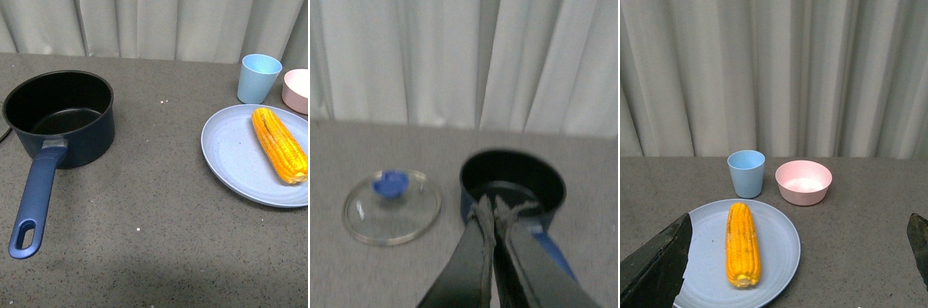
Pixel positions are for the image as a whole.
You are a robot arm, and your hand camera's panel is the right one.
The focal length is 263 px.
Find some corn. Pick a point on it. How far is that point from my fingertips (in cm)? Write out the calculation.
Where the fingertips would meet: pixel (793, 220), depth ≈ 10.0 cm
Corn: pixel (742, 243), depth ≈ 38.8 cm
Forward = object depth - fingertip depth = 38.8 - 10.0 = 28.8 cm
Right of the fingertips ≈ -5.3 cm
Down from the fingertips ≈ 10.0 cm
Total distance = √(forward² + right² + down²) = √(28.8² + (-5.3)² + 10.0²) = 30.9 cm
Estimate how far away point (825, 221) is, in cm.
49.7
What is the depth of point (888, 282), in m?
0.39
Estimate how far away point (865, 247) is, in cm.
44.4
